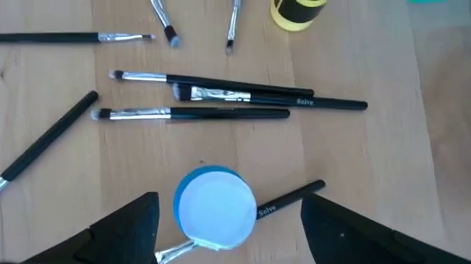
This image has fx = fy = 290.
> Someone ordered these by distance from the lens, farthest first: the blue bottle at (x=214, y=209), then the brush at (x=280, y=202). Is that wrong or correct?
Wrong.
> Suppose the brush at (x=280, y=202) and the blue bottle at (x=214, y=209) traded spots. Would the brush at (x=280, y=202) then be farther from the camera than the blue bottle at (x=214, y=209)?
No.
